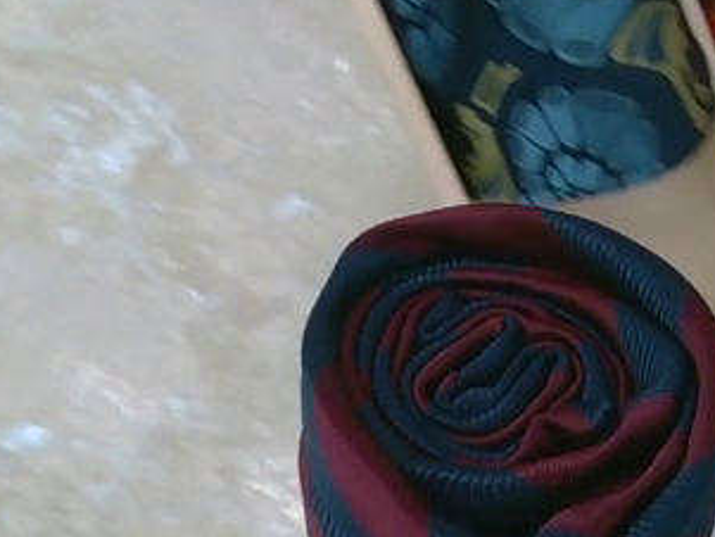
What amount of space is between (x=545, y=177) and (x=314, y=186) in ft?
0.327

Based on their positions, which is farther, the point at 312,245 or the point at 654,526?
the point at 312,245

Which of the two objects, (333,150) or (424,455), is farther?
(333,150)

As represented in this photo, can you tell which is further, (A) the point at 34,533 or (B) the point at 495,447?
(A) the point at 34,533

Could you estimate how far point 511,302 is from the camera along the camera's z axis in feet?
0.476

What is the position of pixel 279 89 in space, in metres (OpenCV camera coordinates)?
(-0.023, -0.054, 0.330)

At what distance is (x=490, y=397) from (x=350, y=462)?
0.068 feet

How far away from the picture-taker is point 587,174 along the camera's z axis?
0.805 ft

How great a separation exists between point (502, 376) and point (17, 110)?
0.239 metres

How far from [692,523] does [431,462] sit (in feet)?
0.120

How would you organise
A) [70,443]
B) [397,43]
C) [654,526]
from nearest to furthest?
[654,526]
[397,43]
[70,443]

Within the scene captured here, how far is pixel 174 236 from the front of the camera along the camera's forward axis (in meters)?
0.340

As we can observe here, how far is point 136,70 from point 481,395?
22.3 cm

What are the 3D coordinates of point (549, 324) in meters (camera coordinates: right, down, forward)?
(0.027, 0.008, 0.144)

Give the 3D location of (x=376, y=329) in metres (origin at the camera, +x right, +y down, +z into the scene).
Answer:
(0.003, 0.009, 0.146)

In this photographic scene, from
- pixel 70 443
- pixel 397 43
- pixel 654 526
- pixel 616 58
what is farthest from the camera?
pixel 70 443

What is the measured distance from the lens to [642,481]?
131 millimetres

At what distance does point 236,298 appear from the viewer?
34.1 cm

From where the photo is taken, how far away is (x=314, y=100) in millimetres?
330

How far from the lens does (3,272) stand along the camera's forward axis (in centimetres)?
34.6

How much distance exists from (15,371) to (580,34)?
217 millimetres

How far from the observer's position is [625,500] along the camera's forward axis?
0.423 ft

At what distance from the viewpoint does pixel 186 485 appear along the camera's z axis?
0.353m
